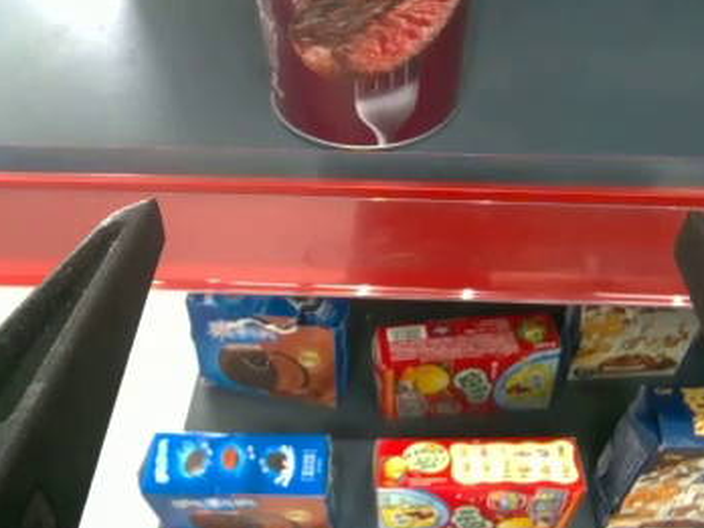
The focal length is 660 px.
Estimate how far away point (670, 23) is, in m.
0.235
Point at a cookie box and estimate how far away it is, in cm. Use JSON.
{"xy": [458, 484], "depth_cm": 42.2}
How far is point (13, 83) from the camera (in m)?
0.219
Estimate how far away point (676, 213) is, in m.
0.185
